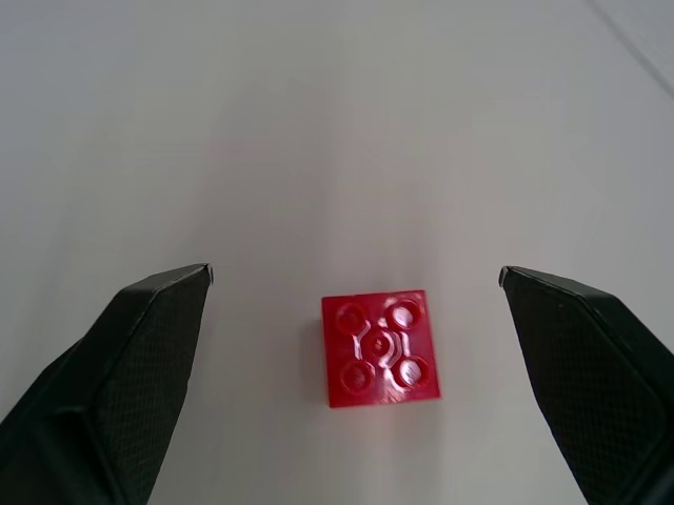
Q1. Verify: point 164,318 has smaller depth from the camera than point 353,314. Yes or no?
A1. yes

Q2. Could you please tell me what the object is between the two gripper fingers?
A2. A red toy block

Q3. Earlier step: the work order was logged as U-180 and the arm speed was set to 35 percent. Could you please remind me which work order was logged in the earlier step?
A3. The work order logged was U-180.

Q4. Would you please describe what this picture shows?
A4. A small red block with round features on its top face sits on a plain pale surface between two black gripper fingers.

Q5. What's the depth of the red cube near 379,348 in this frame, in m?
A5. 0.118 m from the camera.

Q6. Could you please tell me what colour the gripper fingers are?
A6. The gripper fingers are black.

